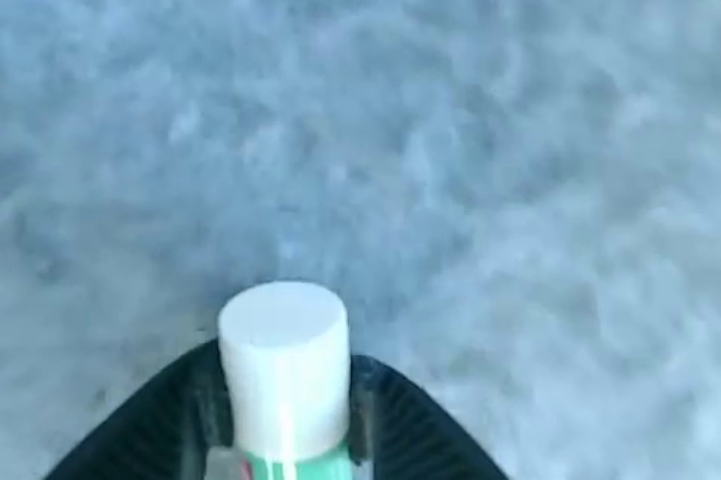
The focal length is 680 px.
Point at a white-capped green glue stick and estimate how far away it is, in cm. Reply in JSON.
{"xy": [286, 355], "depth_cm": 10.1}
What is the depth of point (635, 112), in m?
0.095
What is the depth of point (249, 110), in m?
0.099
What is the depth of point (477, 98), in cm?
9.6
